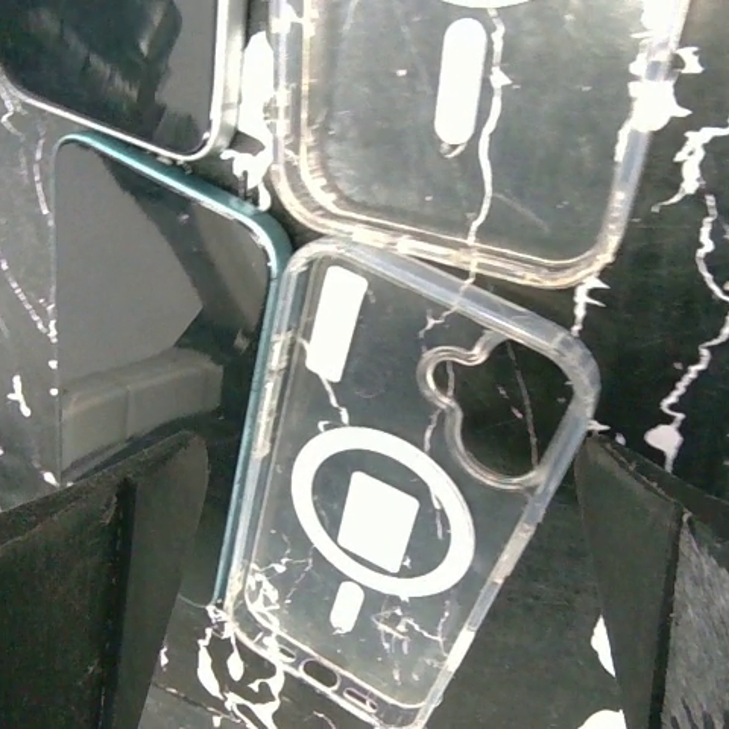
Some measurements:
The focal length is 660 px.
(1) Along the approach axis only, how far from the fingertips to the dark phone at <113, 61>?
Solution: Approximately 7.1 centimeters
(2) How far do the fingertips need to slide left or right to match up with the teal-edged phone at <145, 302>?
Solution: Left 7.0 centimeters
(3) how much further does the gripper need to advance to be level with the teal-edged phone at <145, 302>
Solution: Approximately 5.2 centimeters
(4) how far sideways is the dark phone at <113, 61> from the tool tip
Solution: Left 6.4 centimeters
